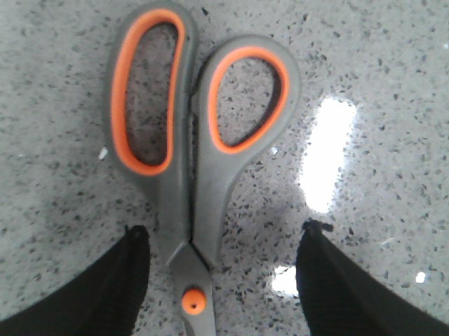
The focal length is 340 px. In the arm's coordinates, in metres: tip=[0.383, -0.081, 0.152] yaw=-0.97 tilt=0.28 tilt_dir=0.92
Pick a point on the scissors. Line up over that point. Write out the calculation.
Scissors: pixel (189, 238)
Where the gripper would land: (228, 226)
Gap right in the picture ≈ -0.016 m
Gap up in the picture ≈ -0.006 m
Picture right, in the arm's axes = (cos(yaw), sin(yaw)) = (cos(-0.97), sin(-0.97)) = (0.565, -0.825)
Picture up, in the arm's axes = (-sin(yaw), cos(yaw)) = (0.825, 0.565)
Move = gap right × picture right + gap up × picture up = -0.016 × (0.565, -0.825) + (-0.006) × (0.825, 0.565) = (-0.014, 0.010) m
Goal = tip + move = (0.383, -0.081) + (-0.014, 0.010) = (0.369, -0.071) m
Distance to move = √((-0.014)² + 0.010²) = 0.017 m
Already lined up (within 0.02 m)? 0.017 < 0.02, so yes
